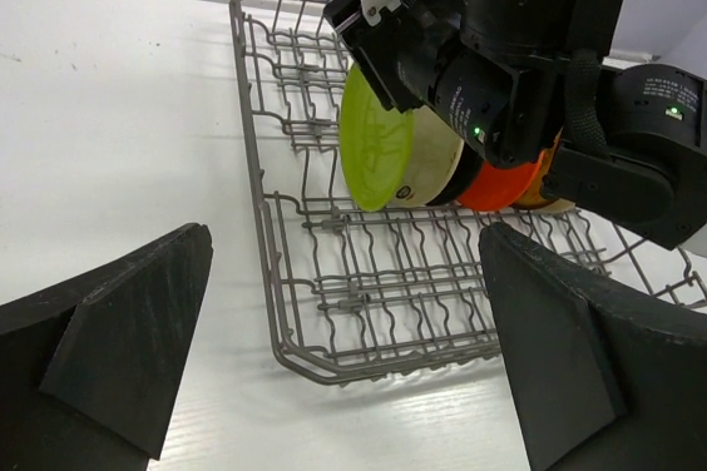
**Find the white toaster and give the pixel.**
no white toaster in view

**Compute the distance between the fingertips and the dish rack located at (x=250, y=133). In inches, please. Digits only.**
11.9

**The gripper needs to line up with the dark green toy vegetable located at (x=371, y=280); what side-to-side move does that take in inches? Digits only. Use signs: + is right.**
not in view

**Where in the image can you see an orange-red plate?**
(x=502, y=189)

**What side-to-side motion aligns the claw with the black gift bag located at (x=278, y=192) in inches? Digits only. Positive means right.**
not in this picture

